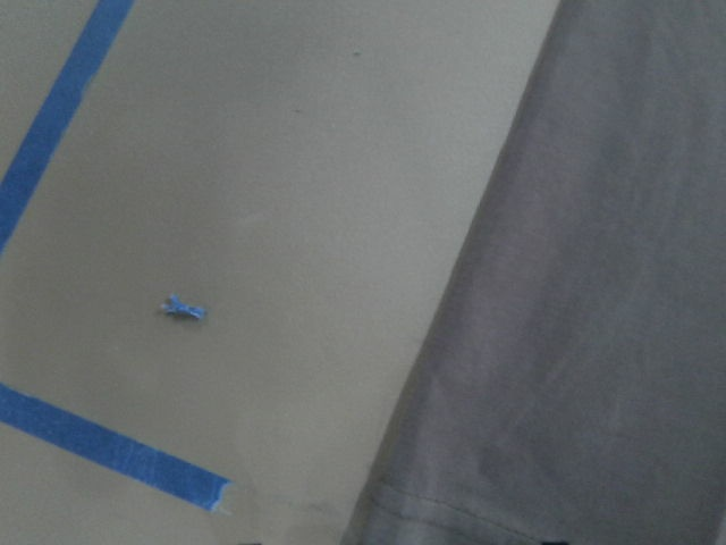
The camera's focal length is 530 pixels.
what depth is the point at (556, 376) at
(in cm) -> Roughly 16.7 cm.
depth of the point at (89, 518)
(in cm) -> Its depth is about 15.4 cm.
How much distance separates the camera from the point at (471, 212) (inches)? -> It's about 6.7 in away.
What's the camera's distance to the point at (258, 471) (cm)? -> 15.8 cm.
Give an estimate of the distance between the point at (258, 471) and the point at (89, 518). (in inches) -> The distance is about 2.0 in.
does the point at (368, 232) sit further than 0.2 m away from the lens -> no
